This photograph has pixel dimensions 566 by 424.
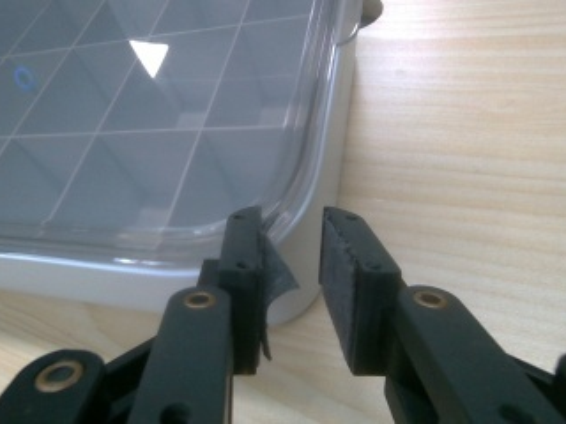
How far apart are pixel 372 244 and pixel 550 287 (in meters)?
0.13

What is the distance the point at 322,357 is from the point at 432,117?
0.15 m

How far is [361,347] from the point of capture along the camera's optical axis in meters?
0.08

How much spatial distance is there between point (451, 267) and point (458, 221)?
0.03 metres

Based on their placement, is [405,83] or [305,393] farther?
[405,83]

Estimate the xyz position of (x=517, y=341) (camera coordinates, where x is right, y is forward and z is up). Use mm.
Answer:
(95, 162, -53)

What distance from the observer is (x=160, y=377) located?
2.00 inches

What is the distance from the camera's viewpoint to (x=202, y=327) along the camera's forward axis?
61mm

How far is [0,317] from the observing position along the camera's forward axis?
218 mm

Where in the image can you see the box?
(75,113)

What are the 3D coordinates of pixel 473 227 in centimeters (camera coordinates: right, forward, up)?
(9.1, 19.1, -0.7)

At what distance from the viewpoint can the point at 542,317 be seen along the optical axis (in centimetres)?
16.5

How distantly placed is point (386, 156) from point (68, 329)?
8.02 inches

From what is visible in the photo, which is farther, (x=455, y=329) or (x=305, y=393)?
(x=305, y=393)

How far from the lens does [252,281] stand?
0.239ft

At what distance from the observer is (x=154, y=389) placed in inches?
1.92

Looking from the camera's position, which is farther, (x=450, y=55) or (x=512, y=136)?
(x=450, y=55)

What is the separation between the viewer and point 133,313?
0.20 m
